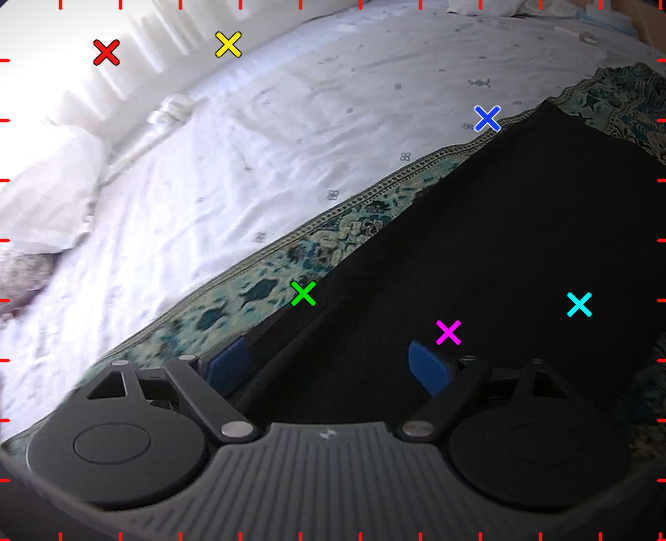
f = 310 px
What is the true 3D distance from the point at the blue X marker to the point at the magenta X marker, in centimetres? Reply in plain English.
roughly 24.2cm

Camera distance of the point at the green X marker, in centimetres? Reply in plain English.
Maybe 22.7cm.

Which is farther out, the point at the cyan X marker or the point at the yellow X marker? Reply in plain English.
Farther: the point at the yellow X marker

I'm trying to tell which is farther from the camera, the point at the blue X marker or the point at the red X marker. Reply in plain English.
The point at the red X marker, by depth.

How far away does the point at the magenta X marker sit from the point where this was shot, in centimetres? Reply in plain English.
Somewhere near 17.8cm.

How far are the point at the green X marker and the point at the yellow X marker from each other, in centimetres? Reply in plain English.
approx 118.6cm

